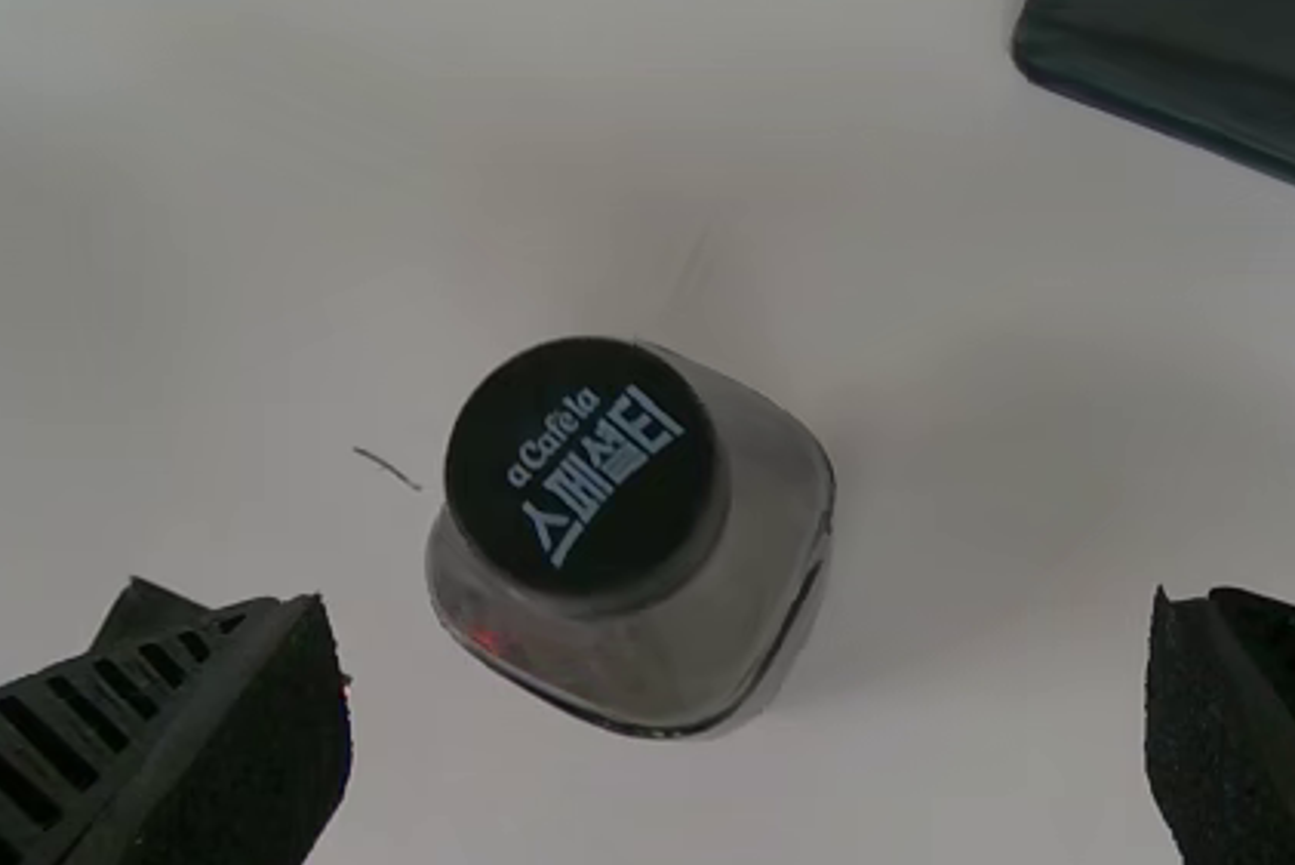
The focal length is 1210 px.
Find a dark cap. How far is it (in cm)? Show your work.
Pixel: (589, 497)
Endpoints: (447, 469), (721, 469)
Span in the image = 721 − 447 = 274 px
True span ≈ 3.9 cm
Depth = focal length × true span / span in the image = 1210 × 3.9 / 274 = 17.2 cm
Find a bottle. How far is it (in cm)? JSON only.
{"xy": [629, 543], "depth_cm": 16.9}
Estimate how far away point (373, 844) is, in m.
0.317
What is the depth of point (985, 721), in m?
0.326
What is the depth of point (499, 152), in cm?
35.3
